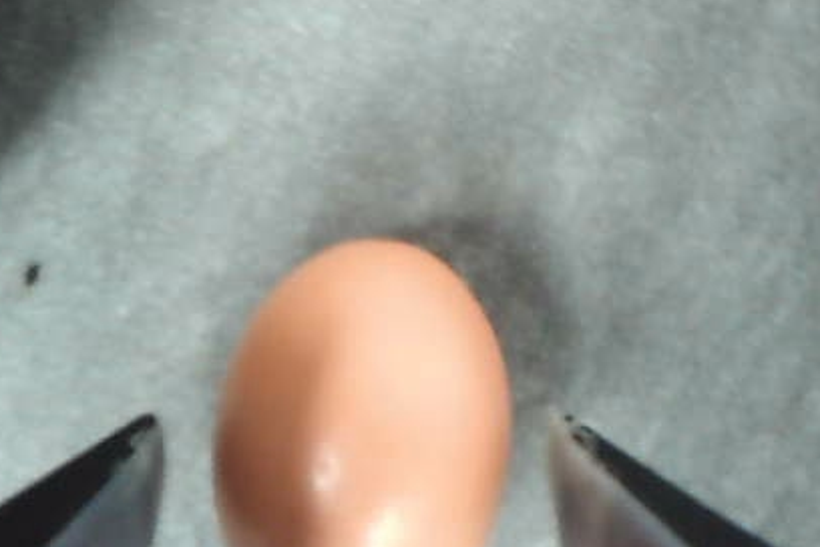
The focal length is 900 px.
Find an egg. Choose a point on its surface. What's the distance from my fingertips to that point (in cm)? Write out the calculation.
Where the fingertips would meet: at (371, 437), depth: about 13.4 cm
Egg: at (362, 445), depth: about 11.8 cm
Ahead = object depth - fingertip depth = 11.8 - 13.4 = -1.6 cm
Right of the fingertips: about -0.1 cm
Down from the fingertips: about -0.2 cm
Straight-line distance = sqrt(ahead^2 + right^2 + down^2) = sqrt((-1.6)^2 + (-0.1)^2 + (-0.2)^2) = 1.6 cm
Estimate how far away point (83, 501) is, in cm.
9.9
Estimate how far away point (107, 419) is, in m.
0.16
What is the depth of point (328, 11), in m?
0.16
